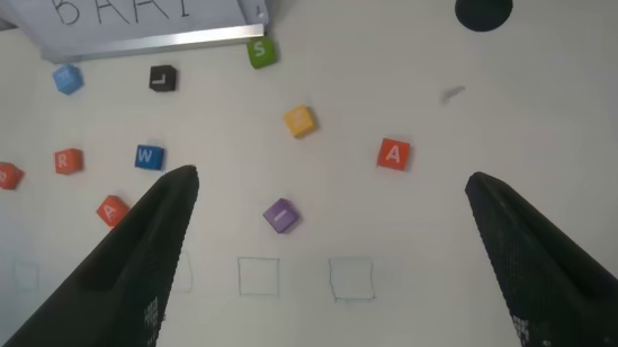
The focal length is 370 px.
The width across the green square works out to thirty-three millimetres.
The camera depth at the yellow block seen at (297, 118) is four hundred twenty-three millimetres.
